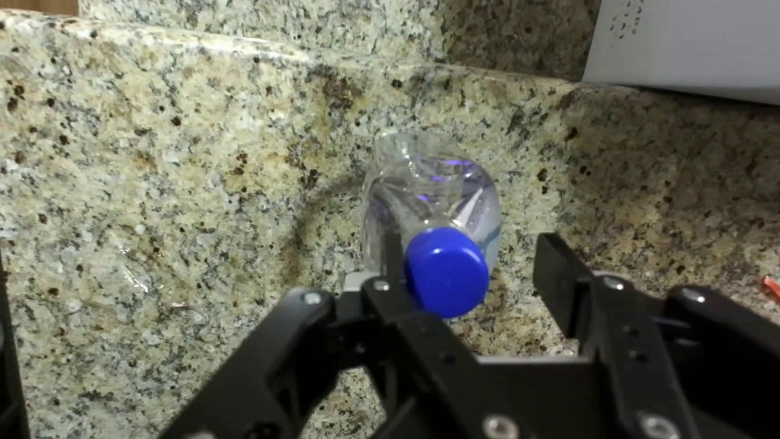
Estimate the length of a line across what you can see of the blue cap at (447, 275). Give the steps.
Physical span: about 3.1 cm
Edge pixels: (433, 228), (460, 315)
Span in the image = sqrt((460 - 433)^2 + (315 - 228)^2) = 91 px
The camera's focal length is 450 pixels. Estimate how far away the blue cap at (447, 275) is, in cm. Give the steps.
Depth = focal length * physical span / span in the image = 450 * 3.1 / 91 = 15.3 cm
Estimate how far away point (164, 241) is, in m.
0.329
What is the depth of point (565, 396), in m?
0.087
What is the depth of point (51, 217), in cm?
32.2
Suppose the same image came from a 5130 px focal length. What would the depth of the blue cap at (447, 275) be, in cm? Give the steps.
Depth = focal length * physical span / span in the image = 5130 * 3.1 / 91 = 174.8 cm
